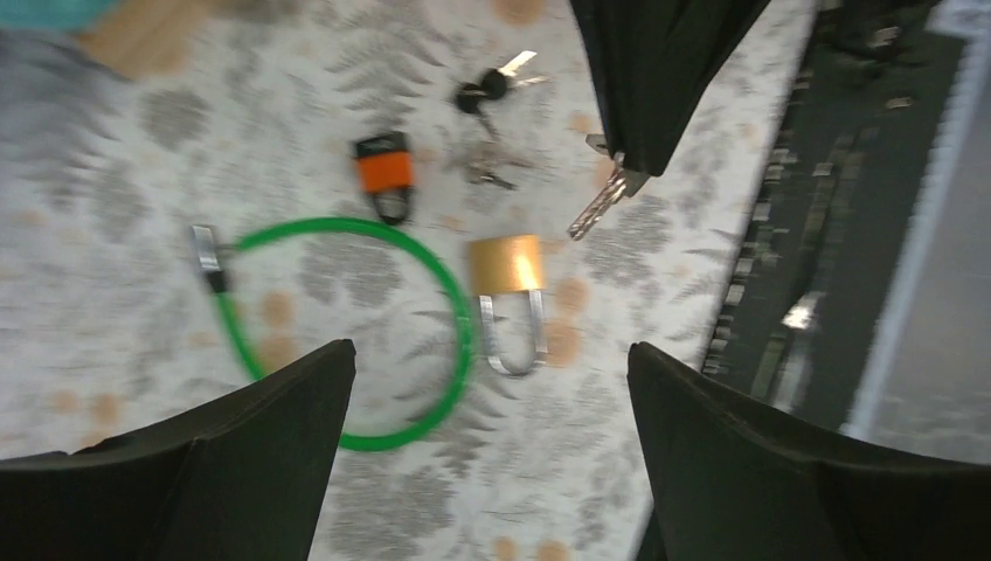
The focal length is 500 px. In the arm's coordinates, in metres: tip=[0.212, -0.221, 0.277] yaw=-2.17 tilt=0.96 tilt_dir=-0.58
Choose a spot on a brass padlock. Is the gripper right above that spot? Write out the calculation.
Brass padlock: at (504, 257)
Going straight down, the gripper lands at: (501, 336)
Gap right in the picture ≈ 0.002 m
Gap up in the picture ≈ 0.062 m
Picture right, in the arm's axes = (cos(yaw), sin(yaw)) = (cos(-2.17), sin(-2.17)) = (-0.564, -0.826)
Picture up, in the arm's axes = (-sin(yaw), cos(yaw)) = (0.826, -0.564)
Move = gap right * picture right + gap up * picture up = 0.002 * (-0.564, -0.826) + 0.062 * (0.826, -0.564) = (0.050, -0.037) m
New position = tip + move = (0.212, -0.221) + (0.050, -0.037) = (0.262, -0.258) m
Distance to move = sqrt(0.050^2 + (-0.037)^2) = 0.062 m
Lined up (within 0.02 m)? 0.062 >= 0.02, so no
